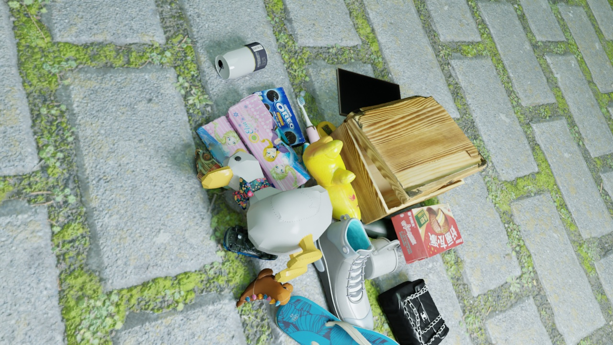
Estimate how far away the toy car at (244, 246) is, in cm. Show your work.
Opposite edges: (223, 238), (277, 256)
Real size ≈ 11.6 cm
Size in the image = √((277 − 223)² + (256 − 238)²) = 57 px
Focal length ≈ 440 px
Depth = focal length × real size ÷ size in the image = 440 × 11.6 ÷ 57 = 89.5 cm
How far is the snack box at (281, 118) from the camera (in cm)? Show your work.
Opposite edges: (267, 89), (301, 144)
Real size ≈ 15.3 cm
Size in the image = √((301 − 267)² + (144 − 89)²) = 65 px
Depth = focal length × real size ÷ size in the image = 440 × 15.3 ÷ 65 = 103.6 cm
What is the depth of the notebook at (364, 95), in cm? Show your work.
Opposite edges: (338, 91), (400, 92)
Real size ≈ 17.2 cm
Size in the image = √((400 − 338)² + (92 − 91)²) = 62 px
Depth = focal length × real size ÷ size in the image = 440 × 17.2 ÷ 62 = 122.1 cm
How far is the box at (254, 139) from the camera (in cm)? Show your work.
Opposite edges: (231, 106), (287, 190)
Real size ≈ 22.0 cm
Size in the image = √((287 − 231)² + (190 − 106)²) = 101 px
Depth = focal length × real size ÷ size in the image = 440 × 22.0 ÷ 101 = 95.8 cm
